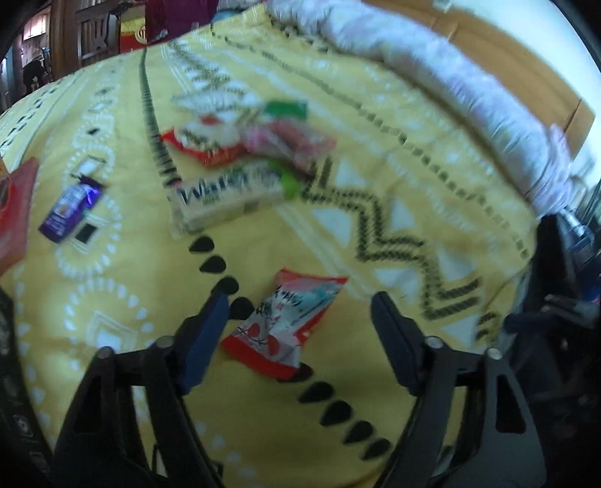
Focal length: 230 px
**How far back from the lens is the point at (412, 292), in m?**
about 0.160 m

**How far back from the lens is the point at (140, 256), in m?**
about 0.141 m

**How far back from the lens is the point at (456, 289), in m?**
about 0.171 m

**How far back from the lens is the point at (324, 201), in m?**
about 0.205 m

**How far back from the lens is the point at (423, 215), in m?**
about 0.221 m

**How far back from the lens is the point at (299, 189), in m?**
about 0.208 m

